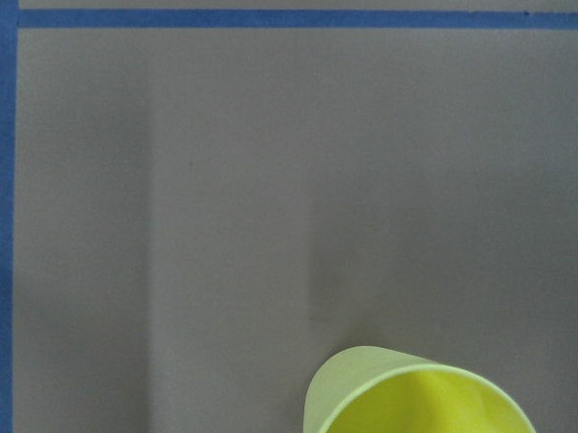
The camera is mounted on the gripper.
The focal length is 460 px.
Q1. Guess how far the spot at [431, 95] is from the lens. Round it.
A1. Approximately 23 centimetres

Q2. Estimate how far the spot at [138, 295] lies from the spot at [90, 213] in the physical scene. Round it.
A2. Approximately 4 centimetres

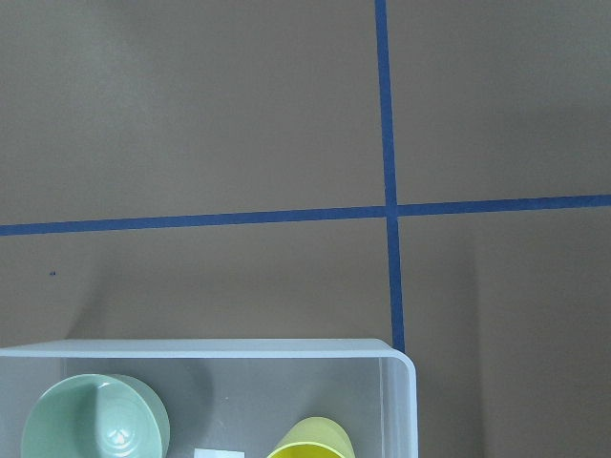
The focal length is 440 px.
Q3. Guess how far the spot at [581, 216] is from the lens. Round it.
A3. Approximately 37 centimetres

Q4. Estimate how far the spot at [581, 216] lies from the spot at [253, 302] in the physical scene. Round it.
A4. Approximately 29 centimetres

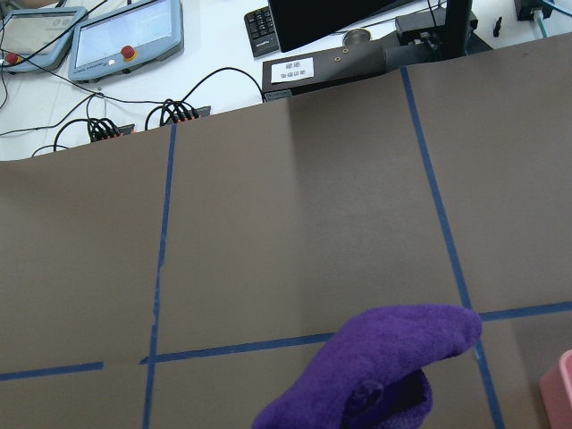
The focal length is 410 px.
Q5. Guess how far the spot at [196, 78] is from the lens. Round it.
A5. Approximately 92 centimetres

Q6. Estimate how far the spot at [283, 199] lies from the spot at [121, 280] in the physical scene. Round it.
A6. Approximately 27 centimetres

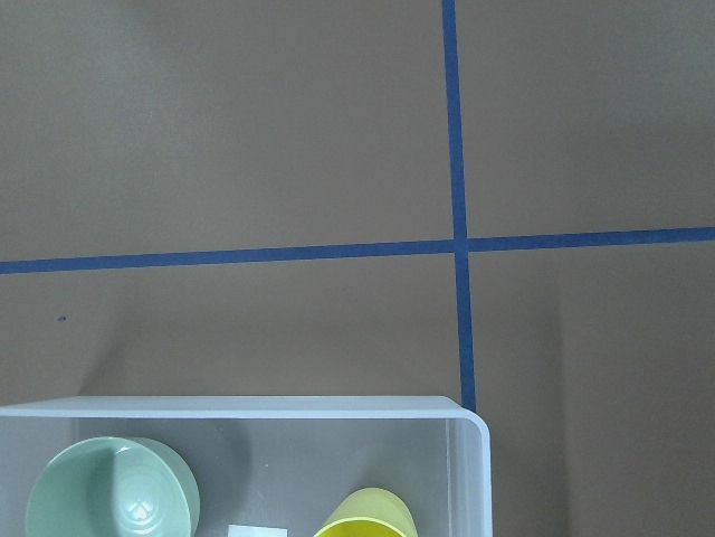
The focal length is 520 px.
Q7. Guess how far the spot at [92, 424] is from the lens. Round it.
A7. Approximately 40 centimetres

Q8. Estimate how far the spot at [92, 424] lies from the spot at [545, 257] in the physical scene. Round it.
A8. Approximately 37 centimetres

